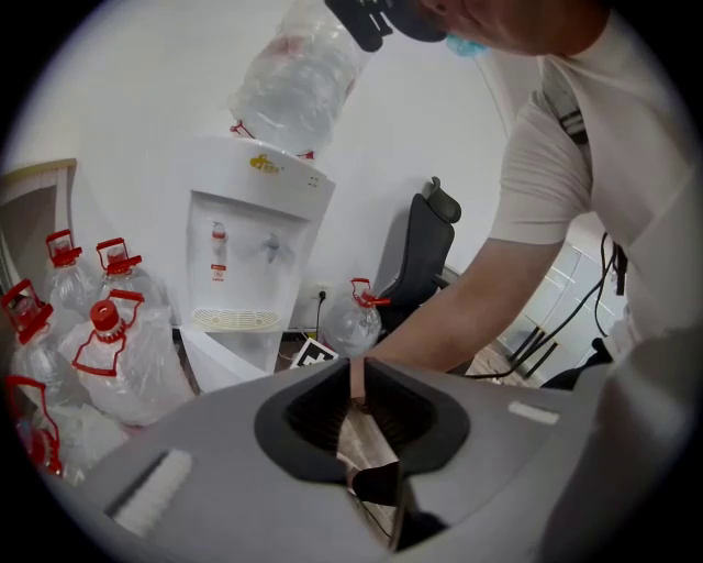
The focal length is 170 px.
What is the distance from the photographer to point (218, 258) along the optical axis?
0.970 feet

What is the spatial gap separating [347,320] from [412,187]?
0.703 m

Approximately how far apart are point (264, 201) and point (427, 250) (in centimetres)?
77.9

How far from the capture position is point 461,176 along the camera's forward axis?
0.834 meters

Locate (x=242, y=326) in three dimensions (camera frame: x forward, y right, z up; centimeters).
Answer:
(36.7, -28.2, -11.6)

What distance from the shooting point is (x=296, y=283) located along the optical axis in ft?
1.360

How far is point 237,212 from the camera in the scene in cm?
26.4

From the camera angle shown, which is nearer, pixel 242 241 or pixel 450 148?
pixel 242 241

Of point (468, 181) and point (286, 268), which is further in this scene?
point (468, 181)

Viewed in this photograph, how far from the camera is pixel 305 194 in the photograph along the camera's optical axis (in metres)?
0.302

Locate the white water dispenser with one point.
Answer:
[258, 254]

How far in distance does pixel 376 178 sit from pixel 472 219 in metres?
0.941

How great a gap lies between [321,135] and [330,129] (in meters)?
0.027

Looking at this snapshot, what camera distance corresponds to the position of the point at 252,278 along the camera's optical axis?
359mm

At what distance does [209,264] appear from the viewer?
29.1cm

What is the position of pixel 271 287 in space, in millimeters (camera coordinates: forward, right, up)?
(395, -206, -18)

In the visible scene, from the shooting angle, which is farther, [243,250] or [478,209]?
[478,209]

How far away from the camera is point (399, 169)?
2.161 ft
